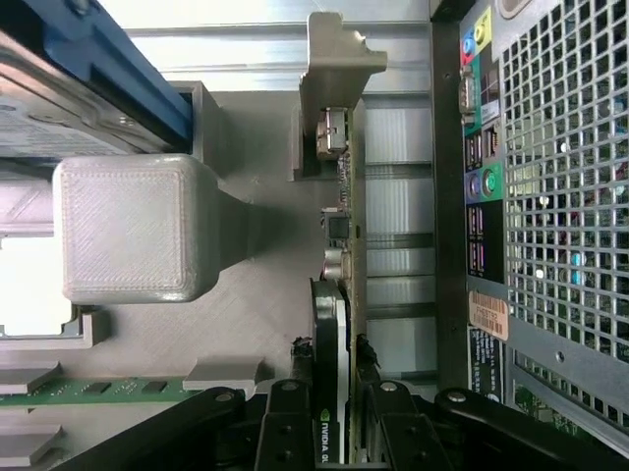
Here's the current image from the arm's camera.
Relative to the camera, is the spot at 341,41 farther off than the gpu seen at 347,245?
no
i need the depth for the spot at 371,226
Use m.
0.222 meters
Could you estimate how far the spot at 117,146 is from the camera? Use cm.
16.0 centimeters
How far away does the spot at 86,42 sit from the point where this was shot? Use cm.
9.3 centimeters
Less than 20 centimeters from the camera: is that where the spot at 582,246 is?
yes
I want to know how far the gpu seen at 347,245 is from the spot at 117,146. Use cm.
10.4 centimeters
